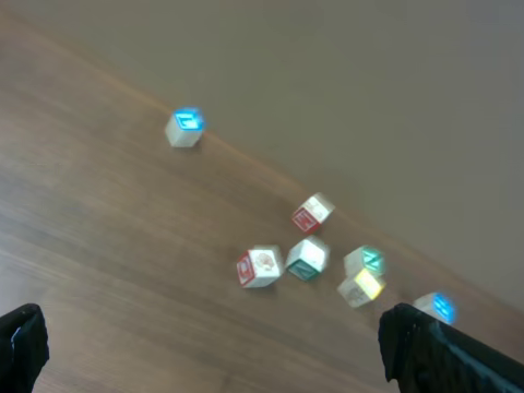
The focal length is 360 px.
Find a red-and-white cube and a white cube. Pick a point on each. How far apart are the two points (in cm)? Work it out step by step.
Red-and-white cube: pixel (310, 216), depth ≈ 43.2 cm
White cube: pixel (259, 266), depth ≈ 34.9 cm
Gap in the image plane ≈ 8.4 cm
Depth gap = 43.2 - 34.9 = 8.3 cm
Distance = √(gap in the image plane² + depth gap²) = √(8.4² + 8.3²) = 11.8 cm
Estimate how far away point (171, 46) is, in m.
0.42
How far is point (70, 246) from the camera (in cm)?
30.7
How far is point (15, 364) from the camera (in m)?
0.08
